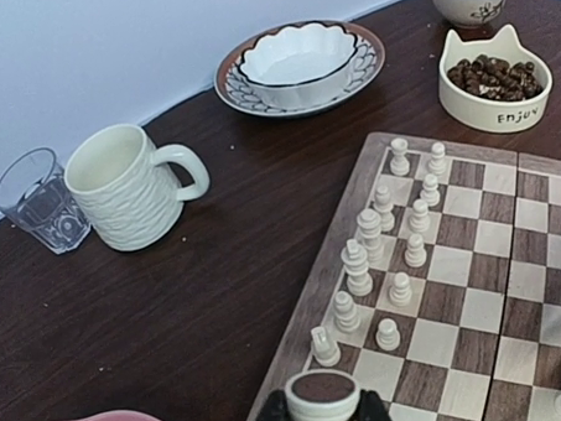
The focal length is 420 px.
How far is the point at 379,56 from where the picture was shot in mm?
447

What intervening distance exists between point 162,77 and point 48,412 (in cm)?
42.4

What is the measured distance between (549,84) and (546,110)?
0.038 meters

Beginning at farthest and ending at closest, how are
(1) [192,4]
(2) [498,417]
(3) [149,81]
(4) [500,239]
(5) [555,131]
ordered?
(3) [149,81] > (1) [192,4] > (5) [555,131] > (4) [500,239] > (2) [498,417]

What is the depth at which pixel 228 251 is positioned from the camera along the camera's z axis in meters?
0.371

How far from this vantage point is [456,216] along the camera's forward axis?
1.012ft

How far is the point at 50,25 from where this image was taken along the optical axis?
16.17 inches

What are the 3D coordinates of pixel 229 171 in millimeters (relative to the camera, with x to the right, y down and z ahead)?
(-53, -41, 435)

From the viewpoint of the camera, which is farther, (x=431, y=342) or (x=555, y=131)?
(x=555, y=131)

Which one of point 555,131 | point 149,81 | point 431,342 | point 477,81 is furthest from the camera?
point 149,81

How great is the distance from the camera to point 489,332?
0.245m

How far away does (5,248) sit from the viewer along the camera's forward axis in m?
0.451

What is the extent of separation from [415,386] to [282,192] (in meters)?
0.222

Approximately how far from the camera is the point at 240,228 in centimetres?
38.5

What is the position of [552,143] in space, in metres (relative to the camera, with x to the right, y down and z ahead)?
(0.277, -0.068, 0.358)

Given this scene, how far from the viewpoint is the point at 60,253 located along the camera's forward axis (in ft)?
1.372

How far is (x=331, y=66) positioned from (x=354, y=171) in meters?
0.188

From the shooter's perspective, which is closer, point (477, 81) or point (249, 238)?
point (249, 238)

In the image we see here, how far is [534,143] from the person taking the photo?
0.364 meters

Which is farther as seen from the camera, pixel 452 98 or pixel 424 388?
pixel 452 98

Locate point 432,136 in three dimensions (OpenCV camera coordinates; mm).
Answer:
(155, -75, 401)

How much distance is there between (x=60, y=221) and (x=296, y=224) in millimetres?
245

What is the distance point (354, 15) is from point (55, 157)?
0.486 m
